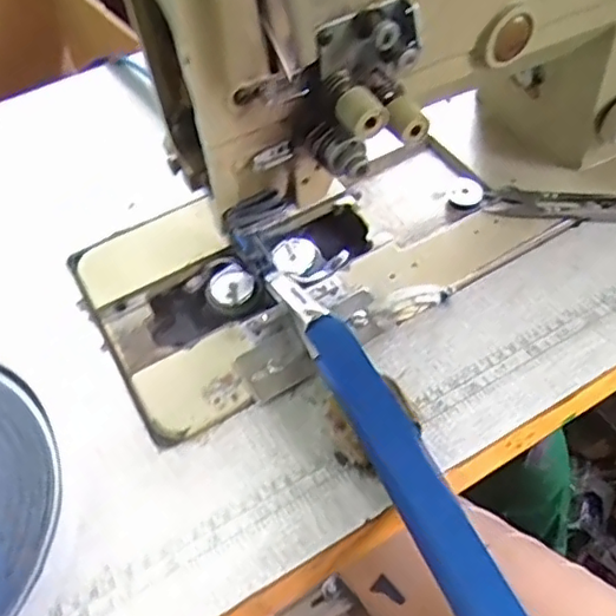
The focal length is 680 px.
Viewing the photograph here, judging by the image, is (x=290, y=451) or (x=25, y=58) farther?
(x=25, y=58)

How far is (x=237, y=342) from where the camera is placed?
45.9 centimetres

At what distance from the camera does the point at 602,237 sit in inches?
19.09

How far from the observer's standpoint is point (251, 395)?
0.436 metres

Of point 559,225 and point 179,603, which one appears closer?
point 179,603

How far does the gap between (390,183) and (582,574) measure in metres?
0.335

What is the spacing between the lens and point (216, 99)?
32.9cm

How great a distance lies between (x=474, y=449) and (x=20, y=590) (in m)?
0.259

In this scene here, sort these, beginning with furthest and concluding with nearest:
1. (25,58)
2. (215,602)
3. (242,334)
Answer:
(25,58) → (242,334) → (215,602)

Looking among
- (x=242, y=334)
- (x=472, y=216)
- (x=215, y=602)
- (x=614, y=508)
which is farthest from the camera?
(x=614, y=508)

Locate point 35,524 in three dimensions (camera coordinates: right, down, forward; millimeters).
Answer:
(-147, 117, 378)

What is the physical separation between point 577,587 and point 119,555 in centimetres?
33.2

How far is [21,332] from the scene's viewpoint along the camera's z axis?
479mm

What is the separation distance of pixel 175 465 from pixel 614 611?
0.331 metres

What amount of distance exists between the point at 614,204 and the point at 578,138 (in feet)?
0.186

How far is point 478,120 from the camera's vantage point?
0.561 metres

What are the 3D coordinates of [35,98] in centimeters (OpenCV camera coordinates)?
(-24.8, -19.1, 61.9)

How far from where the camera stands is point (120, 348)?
18.37 inches

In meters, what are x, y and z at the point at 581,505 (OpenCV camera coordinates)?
(0.406, 0.292, 1.016)

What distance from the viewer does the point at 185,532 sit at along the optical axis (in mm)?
393

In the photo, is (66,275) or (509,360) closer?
(509,360)

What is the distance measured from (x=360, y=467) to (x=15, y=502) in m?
0.193

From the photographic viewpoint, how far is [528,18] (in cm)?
38.2
